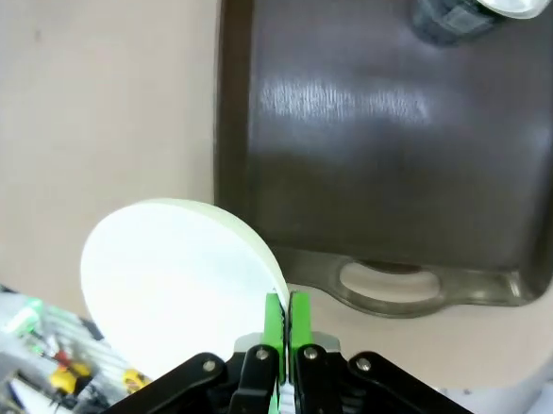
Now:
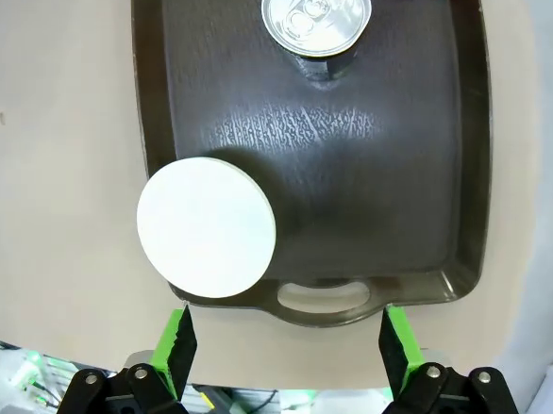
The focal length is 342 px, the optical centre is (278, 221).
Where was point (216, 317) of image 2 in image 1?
hidden
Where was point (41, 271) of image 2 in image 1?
[59, 213]
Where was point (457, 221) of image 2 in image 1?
[538, 223]
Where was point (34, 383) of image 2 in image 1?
[31, 331]
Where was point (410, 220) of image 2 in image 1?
[495, 213]
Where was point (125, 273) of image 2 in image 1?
hidden
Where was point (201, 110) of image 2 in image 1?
[288, 49]
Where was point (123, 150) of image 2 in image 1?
[181, 82]
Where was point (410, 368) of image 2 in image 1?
on the gripper
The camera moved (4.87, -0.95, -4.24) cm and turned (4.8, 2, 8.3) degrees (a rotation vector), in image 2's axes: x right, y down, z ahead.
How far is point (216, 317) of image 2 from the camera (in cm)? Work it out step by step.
Match in image 1: hidden, so can't triangulate
Depth by eye ≈ 34.8 cm
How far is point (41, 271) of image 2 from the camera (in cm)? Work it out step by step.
Match in image 1: (59, 213)
Lens distortion: too large to triangulate
Depth by eye ≈ 37.1 cm
